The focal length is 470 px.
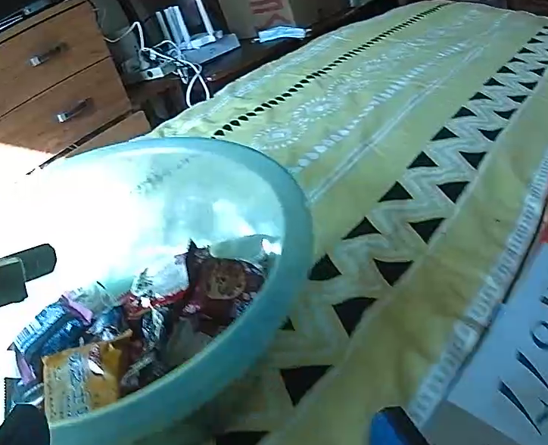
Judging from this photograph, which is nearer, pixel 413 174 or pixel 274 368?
pixel 274 368

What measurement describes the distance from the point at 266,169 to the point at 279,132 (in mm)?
328

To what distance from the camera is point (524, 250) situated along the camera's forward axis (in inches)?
15.82

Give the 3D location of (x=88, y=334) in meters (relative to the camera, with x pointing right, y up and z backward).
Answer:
(-0.150, -0.090, -0.349)

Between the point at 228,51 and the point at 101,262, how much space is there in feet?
4.103

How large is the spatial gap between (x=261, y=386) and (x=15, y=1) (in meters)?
1.317

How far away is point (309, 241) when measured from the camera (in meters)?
0.283

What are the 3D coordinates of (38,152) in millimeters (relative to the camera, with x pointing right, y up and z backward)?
(-623, 205, -1130)

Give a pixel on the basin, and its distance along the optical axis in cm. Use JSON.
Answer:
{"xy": [259, 313], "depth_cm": 23.8}

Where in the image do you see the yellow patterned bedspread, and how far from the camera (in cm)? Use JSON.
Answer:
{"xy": [441, 101], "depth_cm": 65.5}

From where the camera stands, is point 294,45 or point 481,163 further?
point 294,45

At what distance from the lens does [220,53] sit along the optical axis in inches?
60.01

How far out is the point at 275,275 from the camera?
0.857 feet

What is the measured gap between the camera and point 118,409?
193 mm

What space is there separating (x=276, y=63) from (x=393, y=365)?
75.1cm

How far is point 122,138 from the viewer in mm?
1260

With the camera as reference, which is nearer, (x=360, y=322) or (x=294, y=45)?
(x=360, y=322)

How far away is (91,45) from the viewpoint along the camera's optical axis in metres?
1.148

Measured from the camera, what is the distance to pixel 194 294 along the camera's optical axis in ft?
1.079
